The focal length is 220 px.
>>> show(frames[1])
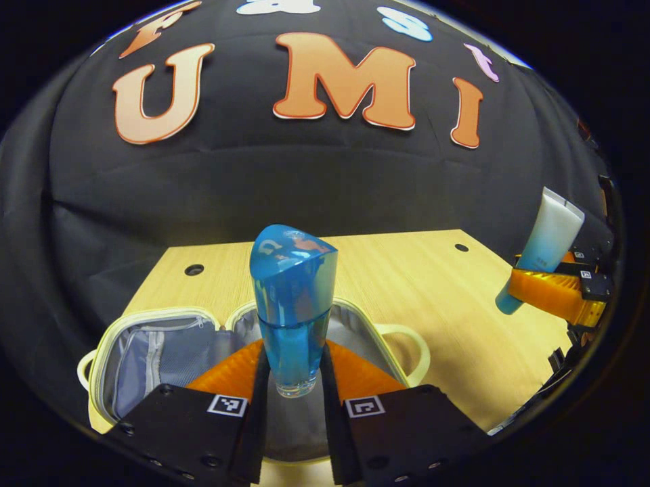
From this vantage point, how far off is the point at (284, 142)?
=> 47.0 cm
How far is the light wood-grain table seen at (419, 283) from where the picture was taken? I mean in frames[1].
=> 53.6 cm
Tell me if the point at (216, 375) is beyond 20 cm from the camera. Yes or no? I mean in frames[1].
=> no
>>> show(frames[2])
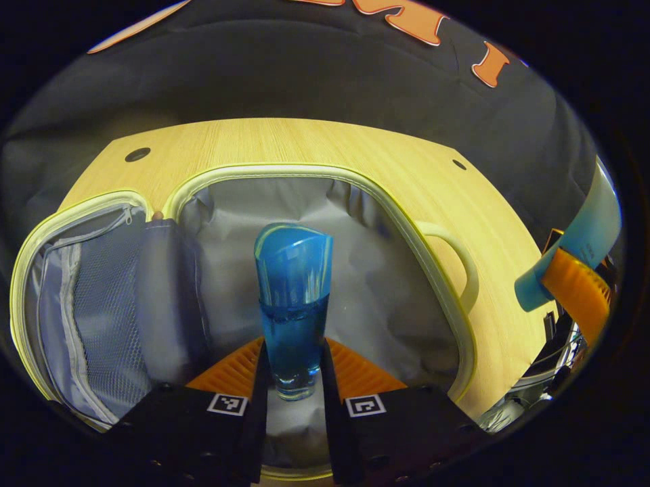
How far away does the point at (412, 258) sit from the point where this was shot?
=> 20.1 cm
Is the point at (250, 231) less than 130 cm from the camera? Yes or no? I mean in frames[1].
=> yes
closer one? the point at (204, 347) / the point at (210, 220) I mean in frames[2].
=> the point at (204, 347)
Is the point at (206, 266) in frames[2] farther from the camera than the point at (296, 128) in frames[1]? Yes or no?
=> no
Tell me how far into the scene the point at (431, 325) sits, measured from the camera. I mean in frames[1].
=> 40.0 cm
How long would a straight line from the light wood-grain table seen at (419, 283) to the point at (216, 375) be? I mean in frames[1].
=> 55.2 cm
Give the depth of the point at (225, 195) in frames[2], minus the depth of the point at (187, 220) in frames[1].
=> -32.6 cm
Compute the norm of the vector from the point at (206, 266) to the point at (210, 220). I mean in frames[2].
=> 6.2 cm
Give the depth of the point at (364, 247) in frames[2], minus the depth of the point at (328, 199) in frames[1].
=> -36.9 cm
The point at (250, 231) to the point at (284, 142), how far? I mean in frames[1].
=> 31.4 cm
